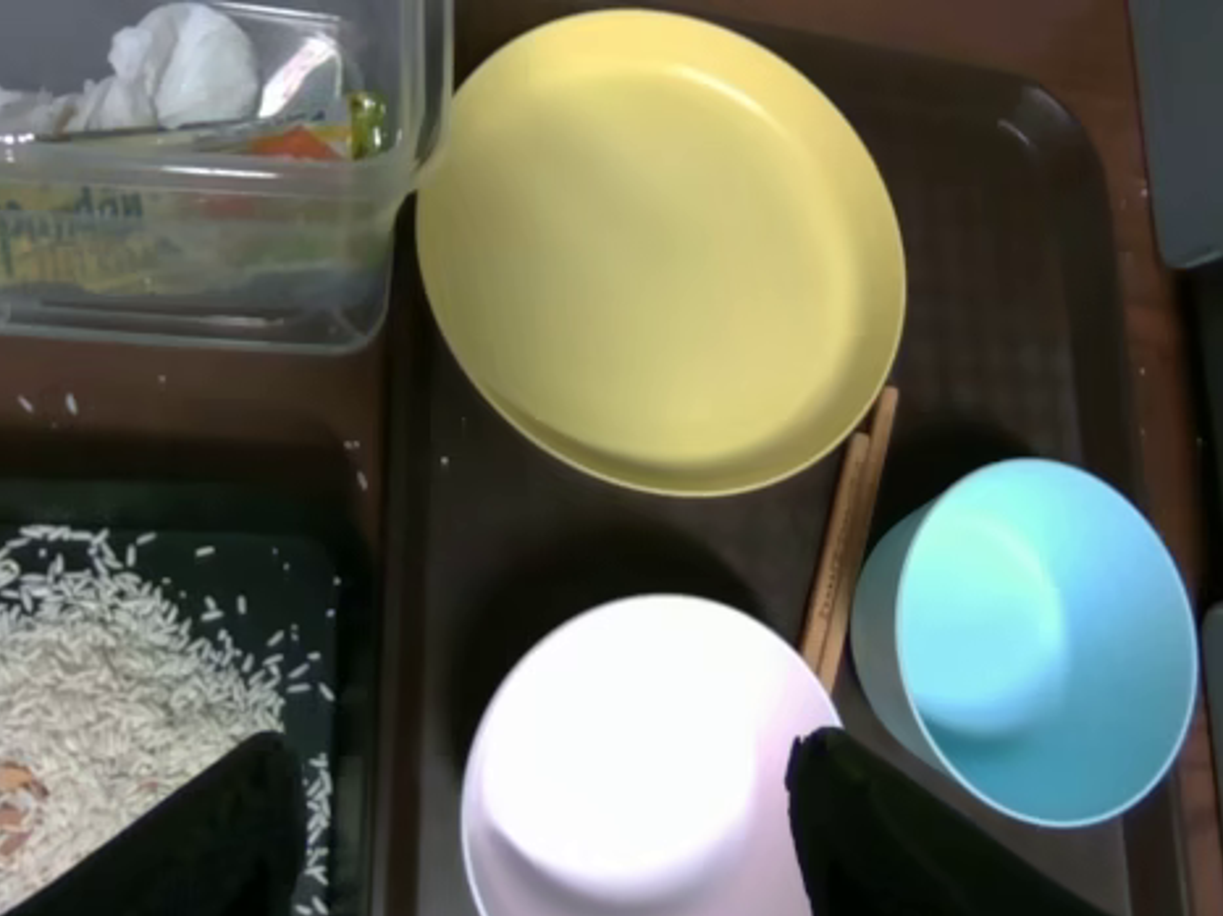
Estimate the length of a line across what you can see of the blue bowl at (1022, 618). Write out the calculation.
True size ≈ 11.9 cm
Opposite edges: (911, 518), (1163, 771)
Size in pixels = √((1163 − 911)² + (771 − 518)²) = 357 px
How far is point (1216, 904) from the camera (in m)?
0.33
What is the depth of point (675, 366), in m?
0.32
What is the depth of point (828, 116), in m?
0.32
